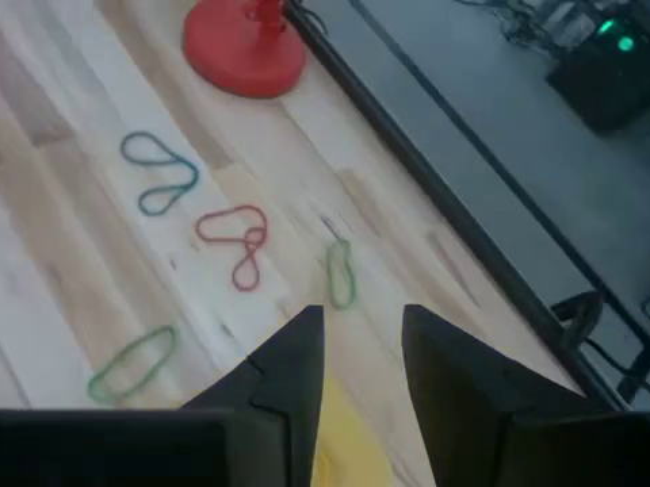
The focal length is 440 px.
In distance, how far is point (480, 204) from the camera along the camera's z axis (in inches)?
72.58

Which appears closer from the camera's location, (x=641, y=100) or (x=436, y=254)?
(x=436, y=254)

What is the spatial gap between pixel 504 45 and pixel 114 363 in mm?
2808

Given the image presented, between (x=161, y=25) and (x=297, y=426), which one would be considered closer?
(x=297, y=426)

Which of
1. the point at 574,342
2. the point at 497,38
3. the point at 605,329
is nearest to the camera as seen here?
the point at 574,342

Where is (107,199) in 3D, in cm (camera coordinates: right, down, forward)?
(-19.7, -4.0, 39.7)

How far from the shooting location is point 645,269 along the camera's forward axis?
6.706ft

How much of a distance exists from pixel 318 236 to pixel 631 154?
2723 millimetres

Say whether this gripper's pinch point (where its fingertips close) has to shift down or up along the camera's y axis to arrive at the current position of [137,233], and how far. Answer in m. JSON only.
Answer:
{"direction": "up", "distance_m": 0.028}

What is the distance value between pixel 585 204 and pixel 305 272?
2118 mm

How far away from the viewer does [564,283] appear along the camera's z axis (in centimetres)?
180.6

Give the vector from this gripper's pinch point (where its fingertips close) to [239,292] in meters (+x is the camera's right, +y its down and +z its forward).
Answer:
(-0.088, 0.026, 0.293)

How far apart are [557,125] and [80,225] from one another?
2.526m

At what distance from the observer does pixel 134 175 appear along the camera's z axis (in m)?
0.417

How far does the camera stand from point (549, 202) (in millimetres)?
2023

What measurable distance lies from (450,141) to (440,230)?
1568 mm

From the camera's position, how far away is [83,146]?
411 millimetres

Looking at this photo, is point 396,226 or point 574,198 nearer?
point 396,226

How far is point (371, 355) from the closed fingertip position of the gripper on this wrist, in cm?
32.7

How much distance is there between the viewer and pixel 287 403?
0.199 feet

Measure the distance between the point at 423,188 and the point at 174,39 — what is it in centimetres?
34.5

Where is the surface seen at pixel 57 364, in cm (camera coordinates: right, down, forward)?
(-20.0, 9.1, 32.5)

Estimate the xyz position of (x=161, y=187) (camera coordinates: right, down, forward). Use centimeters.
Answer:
(-15.7, -5.4, 42.1)

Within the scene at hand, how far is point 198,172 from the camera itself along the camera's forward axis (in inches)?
17.46

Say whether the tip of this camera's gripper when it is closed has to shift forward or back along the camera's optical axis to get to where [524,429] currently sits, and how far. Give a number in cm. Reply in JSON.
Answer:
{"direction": "back", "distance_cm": 5.4}

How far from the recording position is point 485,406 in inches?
2.52

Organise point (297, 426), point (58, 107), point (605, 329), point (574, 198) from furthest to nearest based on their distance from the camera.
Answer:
point (574, 198) → point (605, 329) → point (58, 107) → point (297, 426)
